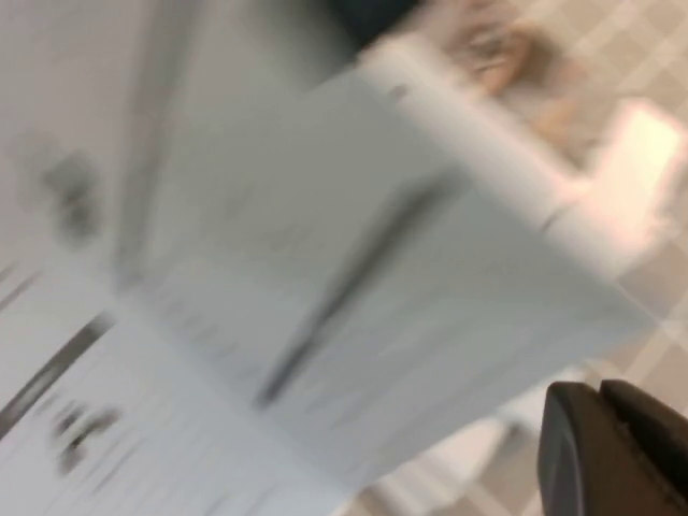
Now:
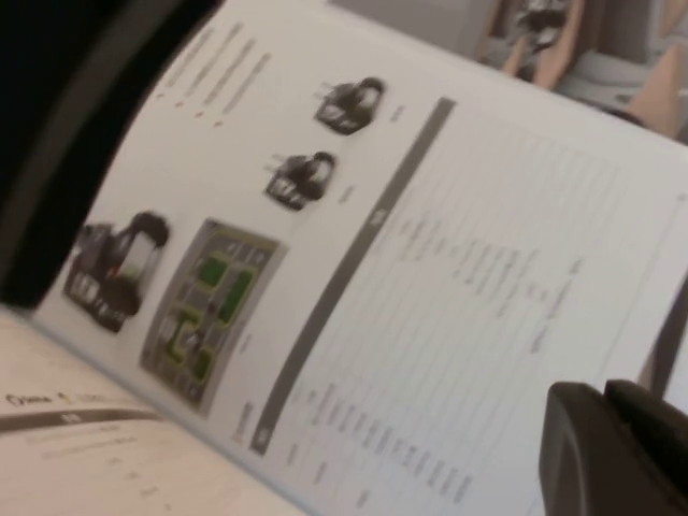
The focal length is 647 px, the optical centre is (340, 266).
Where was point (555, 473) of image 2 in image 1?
on the gripper
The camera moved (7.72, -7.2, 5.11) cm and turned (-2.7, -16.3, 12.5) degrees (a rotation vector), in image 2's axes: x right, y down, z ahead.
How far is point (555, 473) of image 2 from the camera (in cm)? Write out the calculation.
Match in image 1: it moves with the camera, so can't triangulate
Depth ≈ 10.5 cm
